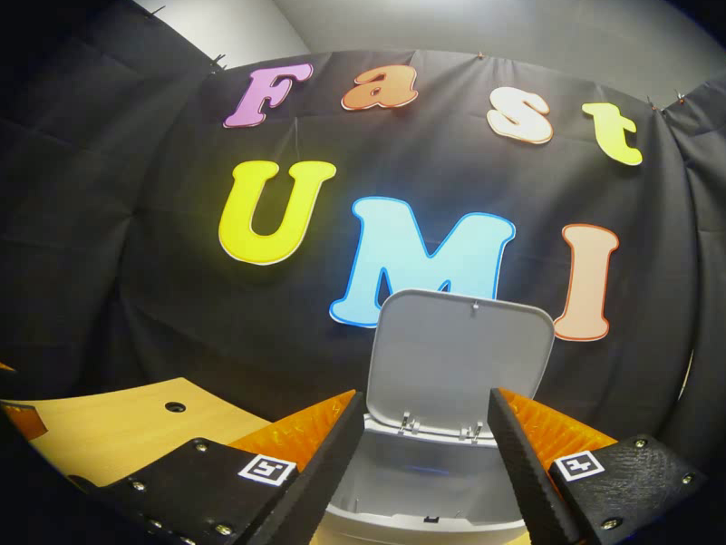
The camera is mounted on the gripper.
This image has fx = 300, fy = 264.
What is the distance between the camera and the lid at x=457, y=362?

Somewhere near 286 mm.

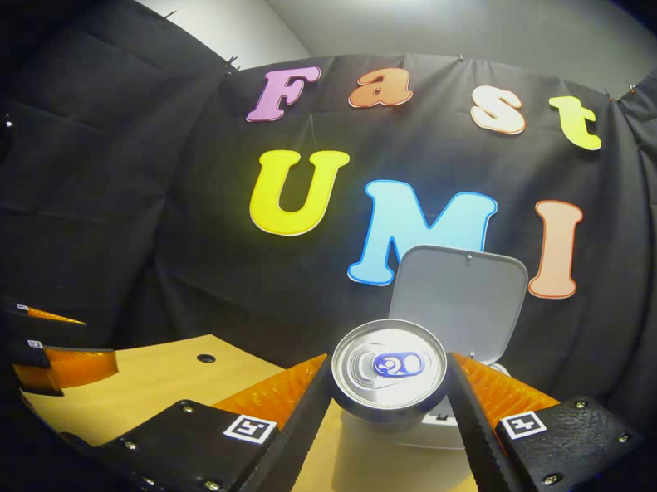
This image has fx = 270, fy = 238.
What is the distance between the camera and the pop can at x=388, y=367?

Somewhere near 124 mm.

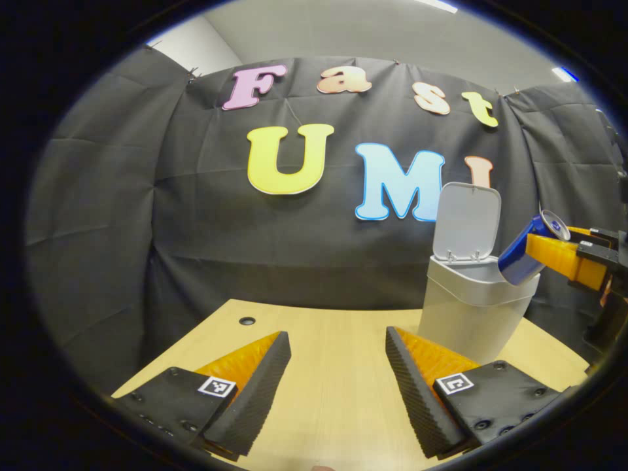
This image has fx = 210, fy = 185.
What is the distance between the camera and point x=209, y=235?

Somewhere near 819 mm.

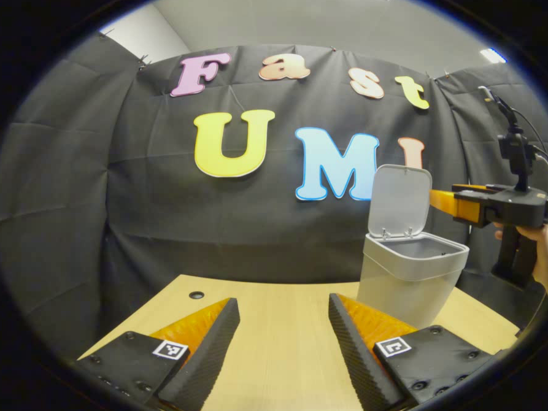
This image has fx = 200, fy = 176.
What is the distance between the camera and point x=178, y=225?

Somewhere near 779 mm.

